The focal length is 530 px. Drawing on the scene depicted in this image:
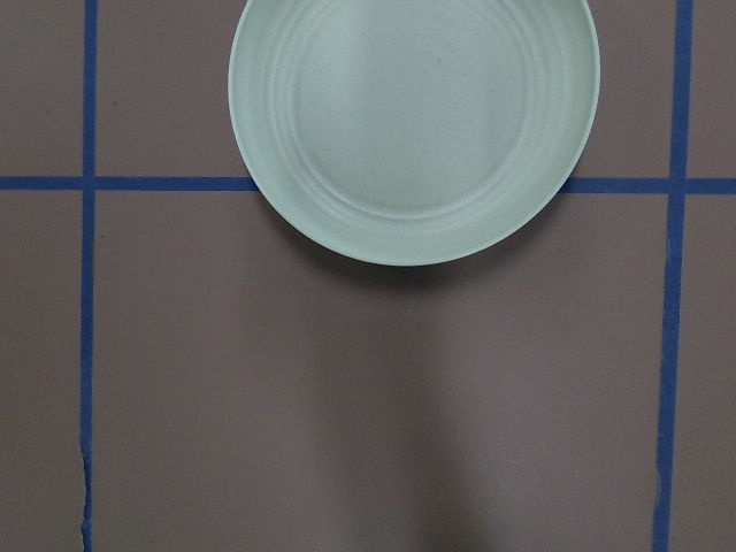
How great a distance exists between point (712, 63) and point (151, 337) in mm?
423

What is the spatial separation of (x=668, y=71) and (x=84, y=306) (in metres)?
0.438

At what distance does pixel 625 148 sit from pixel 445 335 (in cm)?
16.9

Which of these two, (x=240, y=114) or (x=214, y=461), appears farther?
(x=214, y=461)

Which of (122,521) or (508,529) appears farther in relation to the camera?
(122,521)

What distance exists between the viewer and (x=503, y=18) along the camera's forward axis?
0.343 m

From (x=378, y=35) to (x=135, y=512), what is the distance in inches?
15.33

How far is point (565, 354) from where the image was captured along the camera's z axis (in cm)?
35.4

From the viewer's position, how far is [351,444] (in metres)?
0.376

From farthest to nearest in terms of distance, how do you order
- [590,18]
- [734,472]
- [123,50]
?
[123,50] > [734,472] > [590,18]

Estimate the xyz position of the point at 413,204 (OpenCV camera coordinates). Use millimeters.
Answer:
(30, -47, 357)

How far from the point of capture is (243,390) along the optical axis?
0.385 m

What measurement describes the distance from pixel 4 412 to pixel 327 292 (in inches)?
10.80

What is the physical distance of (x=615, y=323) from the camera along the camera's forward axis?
349 millimetres

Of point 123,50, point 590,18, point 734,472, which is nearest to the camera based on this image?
point 590,18

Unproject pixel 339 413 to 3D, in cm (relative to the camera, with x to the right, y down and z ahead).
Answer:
(-2.0, 9.9, 37.6)

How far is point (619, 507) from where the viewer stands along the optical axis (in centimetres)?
35.3

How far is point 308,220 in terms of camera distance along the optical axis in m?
0.346

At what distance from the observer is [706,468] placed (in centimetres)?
34.5

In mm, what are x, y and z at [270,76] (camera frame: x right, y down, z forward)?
(-65, -133, 356)

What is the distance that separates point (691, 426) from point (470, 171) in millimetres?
220

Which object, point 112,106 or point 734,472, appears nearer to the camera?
point 734,472

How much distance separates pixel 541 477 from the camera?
0.359 m
